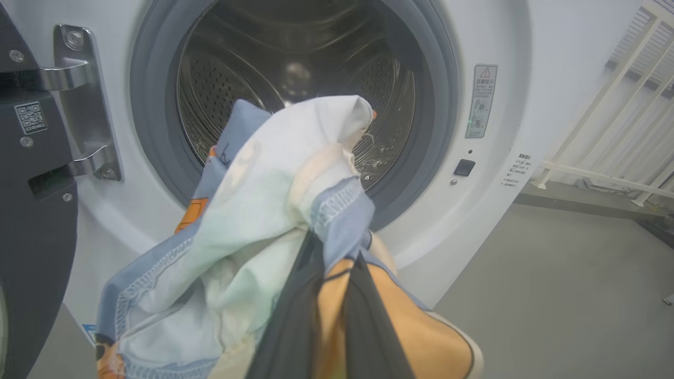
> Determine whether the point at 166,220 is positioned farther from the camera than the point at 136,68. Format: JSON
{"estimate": true}
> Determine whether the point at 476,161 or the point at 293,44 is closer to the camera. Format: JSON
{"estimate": "point at 476,161"}
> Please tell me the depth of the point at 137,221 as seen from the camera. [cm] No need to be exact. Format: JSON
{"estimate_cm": 29}
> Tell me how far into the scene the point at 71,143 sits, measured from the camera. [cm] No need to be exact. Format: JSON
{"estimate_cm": 21}
